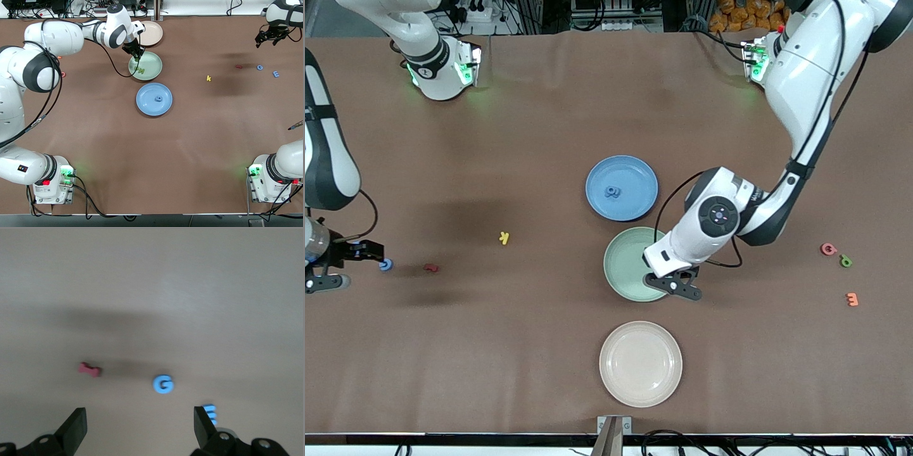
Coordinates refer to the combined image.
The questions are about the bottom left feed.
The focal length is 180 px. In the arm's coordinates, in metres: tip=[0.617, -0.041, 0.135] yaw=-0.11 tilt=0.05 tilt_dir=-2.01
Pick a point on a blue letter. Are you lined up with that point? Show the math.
Blue letter: pixel (162, 383)
Going straight down, the gripper lands at: (146, 365)
Error right in the image ≈ 0.027 m
Error up in the image ≈ -0.029 m
Image right, in the arm's axes = (cos(yaw), sin(yaw)) = (cos(-0.11), sin(-0.11)) = (0.994, -0.110)
Image up, in the arm's axes = (-sin(yaw), cos(yaw)) = (0.110, 0.994)
Move = error right × image right + error up × image up = 0.027 × (0.994, -0.110) + (-0.029) × (0.110, 0.994) = (0.024, -0.032) m
New position = tip + move = (0.617, -0.041) + (0.024, -0.032) = (0.641, -0.073) m
Distance to move = √(0.024² + (-0.032)²) = 0.040 m
Lined up (within 0.02 m)? 0.040 ≥ 0.02, so no
